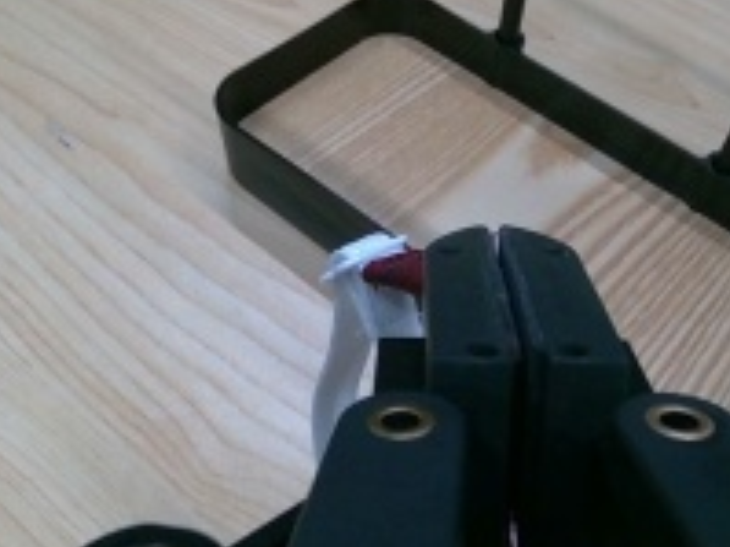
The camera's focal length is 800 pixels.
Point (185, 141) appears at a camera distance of 29.4 cm.
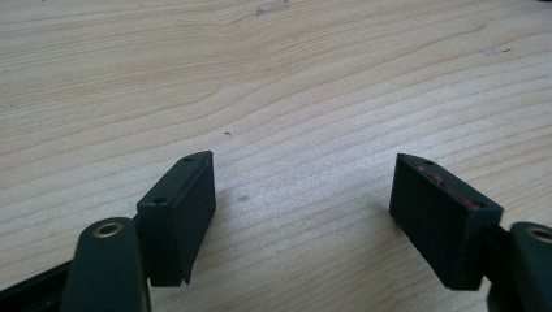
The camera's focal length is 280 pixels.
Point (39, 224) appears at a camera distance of 10.6 cm.
